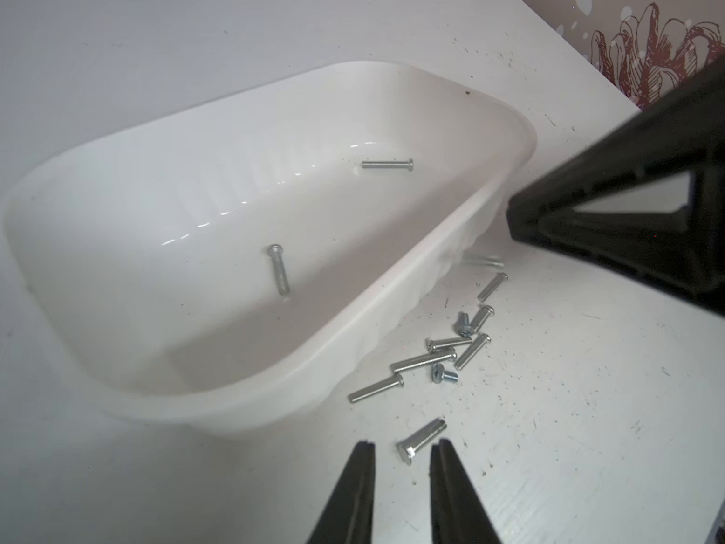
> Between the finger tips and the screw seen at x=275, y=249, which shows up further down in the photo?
the finger tips
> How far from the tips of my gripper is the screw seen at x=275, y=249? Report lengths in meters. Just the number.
0.155
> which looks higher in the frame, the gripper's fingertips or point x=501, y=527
the gripper's fingertips
